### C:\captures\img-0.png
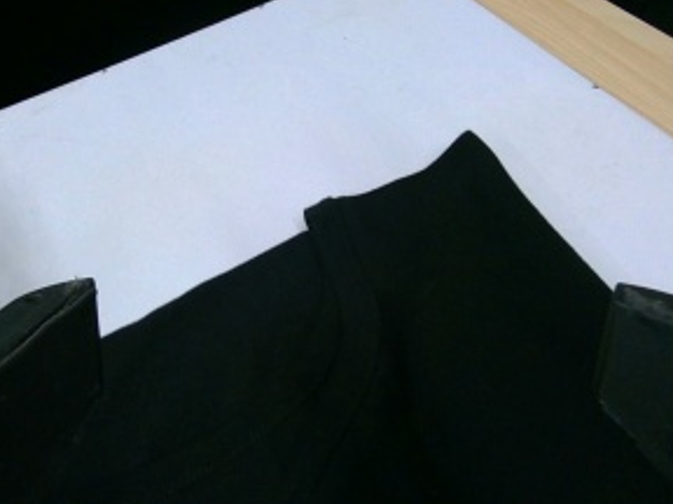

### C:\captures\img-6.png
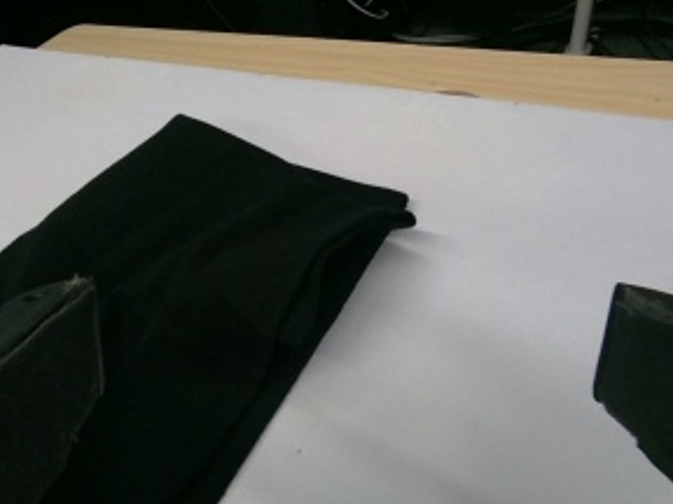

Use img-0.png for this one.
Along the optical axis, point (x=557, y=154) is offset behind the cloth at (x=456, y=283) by 4.2 cm.
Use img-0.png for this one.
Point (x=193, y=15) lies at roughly 40.1 cm from the camera.
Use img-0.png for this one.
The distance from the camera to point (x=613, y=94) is 33.6 cm.
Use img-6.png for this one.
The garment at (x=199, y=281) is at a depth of 22.4 cm.
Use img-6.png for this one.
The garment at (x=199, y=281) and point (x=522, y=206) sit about 16.2 cm from each other.
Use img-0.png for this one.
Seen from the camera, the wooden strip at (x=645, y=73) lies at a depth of 34.5 cm.
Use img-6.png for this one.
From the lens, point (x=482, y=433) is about 18.9 cm away.
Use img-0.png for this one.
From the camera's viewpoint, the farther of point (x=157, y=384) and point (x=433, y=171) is point (x=433, y=171).
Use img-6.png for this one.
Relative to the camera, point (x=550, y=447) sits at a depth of 18.2 cm.
